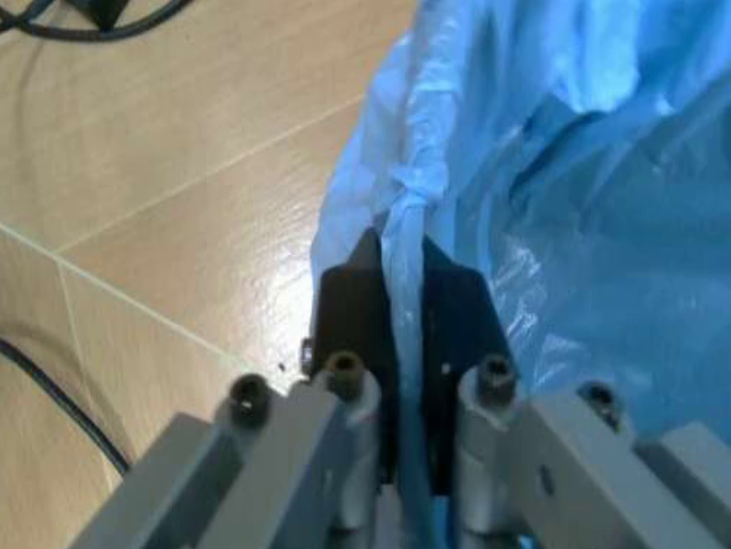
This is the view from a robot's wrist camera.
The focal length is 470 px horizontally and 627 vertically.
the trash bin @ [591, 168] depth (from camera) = 238 millimetres.
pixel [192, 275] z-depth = 324 millimetres.
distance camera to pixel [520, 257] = 258 millimetres.
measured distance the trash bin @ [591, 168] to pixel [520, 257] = 49 millimetres.
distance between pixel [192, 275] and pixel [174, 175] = 57 millimetres.
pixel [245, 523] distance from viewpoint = 63 millimetres.
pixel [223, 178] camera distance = 333 millimetres.
